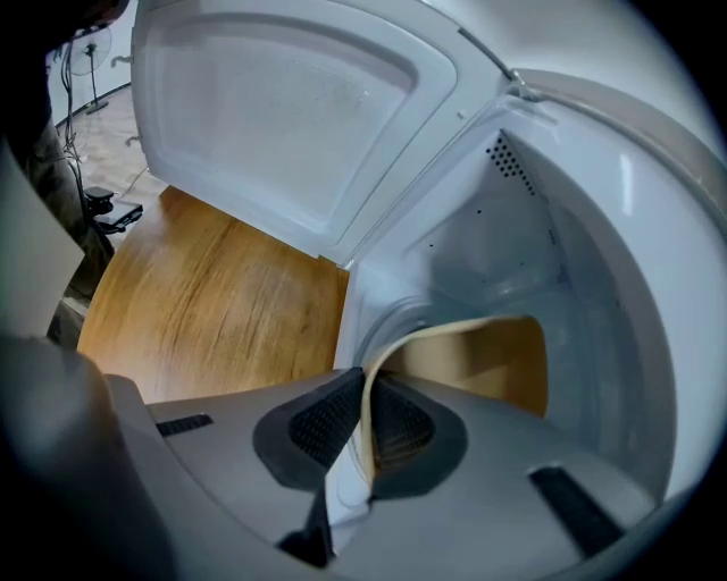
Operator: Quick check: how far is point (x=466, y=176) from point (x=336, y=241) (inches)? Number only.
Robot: 5.4
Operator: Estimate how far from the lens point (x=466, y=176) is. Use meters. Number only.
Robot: 0.094
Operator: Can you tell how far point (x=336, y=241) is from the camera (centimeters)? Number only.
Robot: 18.5
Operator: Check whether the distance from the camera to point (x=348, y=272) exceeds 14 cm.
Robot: yep
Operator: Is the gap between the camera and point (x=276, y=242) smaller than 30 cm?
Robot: yep
